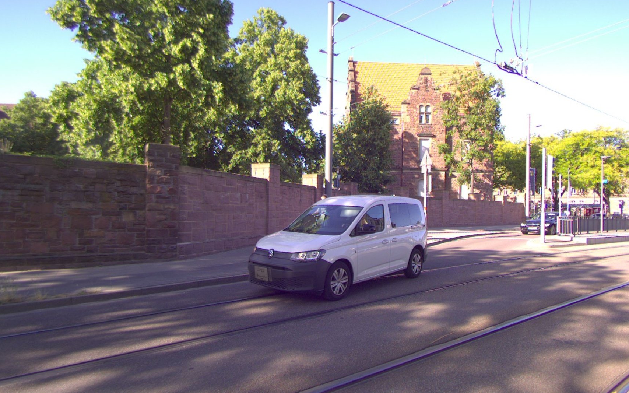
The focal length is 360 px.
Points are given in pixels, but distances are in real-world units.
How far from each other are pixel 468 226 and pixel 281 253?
2186cm

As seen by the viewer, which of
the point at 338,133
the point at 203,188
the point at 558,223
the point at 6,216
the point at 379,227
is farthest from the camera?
the point at 338,133

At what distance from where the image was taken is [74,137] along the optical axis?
48.7 feet

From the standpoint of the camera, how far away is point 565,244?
14.8 m

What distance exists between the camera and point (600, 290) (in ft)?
21.7

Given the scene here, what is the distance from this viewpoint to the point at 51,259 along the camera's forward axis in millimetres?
7978

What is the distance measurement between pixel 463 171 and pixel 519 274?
108ft

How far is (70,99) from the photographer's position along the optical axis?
16.3 m

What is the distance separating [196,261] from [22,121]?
69701 millimetres

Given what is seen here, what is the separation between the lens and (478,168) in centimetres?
4353

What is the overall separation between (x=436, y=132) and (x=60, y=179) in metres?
41.0

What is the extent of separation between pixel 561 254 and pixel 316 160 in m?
24.8

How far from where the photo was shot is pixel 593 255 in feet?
37.4

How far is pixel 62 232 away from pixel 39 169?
135 cm

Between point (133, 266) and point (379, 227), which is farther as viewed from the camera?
point (133, 266)

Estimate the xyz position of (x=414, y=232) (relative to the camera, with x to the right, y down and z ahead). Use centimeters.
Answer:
(230, 78, 817)

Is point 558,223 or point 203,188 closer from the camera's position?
point 203,188

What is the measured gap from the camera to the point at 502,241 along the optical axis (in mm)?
15533

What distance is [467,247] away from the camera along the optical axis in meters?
13.2

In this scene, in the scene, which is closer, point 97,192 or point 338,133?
point 97,192

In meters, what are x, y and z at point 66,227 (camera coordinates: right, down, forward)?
(-5.43, 0.67, 8.20)

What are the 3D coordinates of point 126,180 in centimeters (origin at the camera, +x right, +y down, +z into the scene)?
(-443, -35, 878)

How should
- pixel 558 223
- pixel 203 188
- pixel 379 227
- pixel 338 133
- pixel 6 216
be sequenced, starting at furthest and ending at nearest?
pixel 338 133
pixel 558 223
pixel 203 188
pixel 6 216
pixel 379 227
